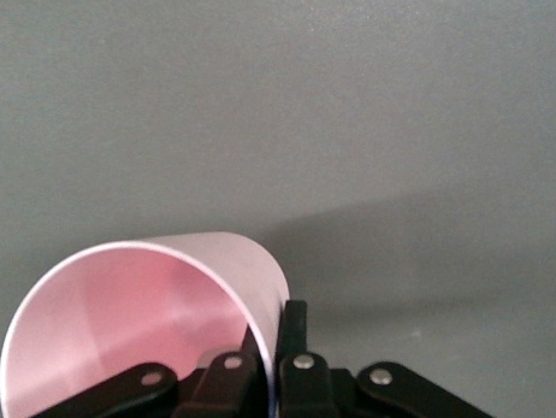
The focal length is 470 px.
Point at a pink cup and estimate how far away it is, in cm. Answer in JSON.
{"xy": [172, 301], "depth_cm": 20.4}
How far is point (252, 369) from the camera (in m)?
0.118
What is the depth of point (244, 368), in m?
0.118
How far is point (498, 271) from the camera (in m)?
0.246
